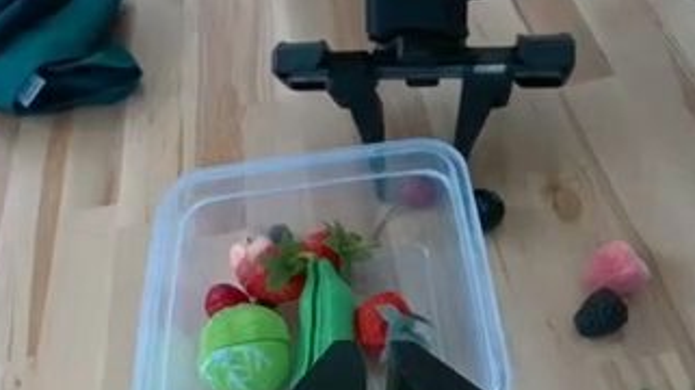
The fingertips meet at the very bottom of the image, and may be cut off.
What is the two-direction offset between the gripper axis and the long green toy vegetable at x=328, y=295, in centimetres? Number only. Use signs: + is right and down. [-0.8, 10.0]
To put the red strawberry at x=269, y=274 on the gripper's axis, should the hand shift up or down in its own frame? down
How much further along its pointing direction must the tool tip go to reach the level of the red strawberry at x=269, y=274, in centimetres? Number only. 28.6
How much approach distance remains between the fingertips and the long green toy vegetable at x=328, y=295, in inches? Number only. 10.5
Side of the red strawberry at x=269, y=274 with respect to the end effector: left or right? left
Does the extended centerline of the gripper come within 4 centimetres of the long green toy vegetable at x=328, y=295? no
